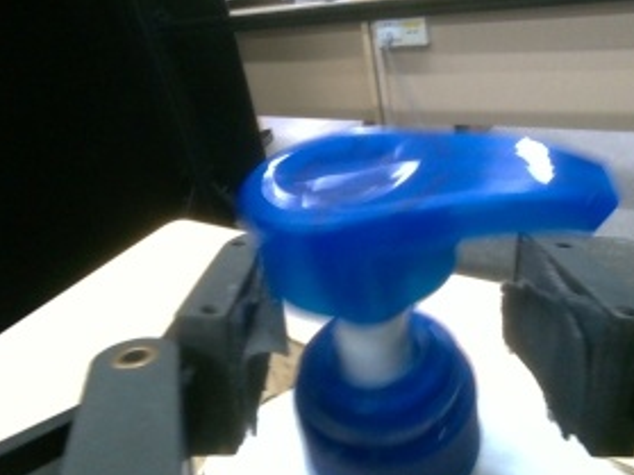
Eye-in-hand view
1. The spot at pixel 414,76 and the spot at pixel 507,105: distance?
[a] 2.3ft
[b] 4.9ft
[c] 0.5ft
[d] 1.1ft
[d]
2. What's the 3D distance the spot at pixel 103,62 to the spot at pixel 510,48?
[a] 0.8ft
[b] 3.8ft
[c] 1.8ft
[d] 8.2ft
[b]
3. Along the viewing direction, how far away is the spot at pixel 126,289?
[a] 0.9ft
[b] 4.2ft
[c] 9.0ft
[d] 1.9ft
[d]
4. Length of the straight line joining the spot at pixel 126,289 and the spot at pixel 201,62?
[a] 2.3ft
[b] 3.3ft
[b]
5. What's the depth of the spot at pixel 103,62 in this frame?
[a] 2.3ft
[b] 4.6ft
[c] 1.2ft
[b]
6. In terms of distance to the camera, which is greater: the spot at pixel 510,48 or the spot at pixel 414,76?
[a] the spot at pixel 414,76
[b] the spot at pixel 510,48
[a]
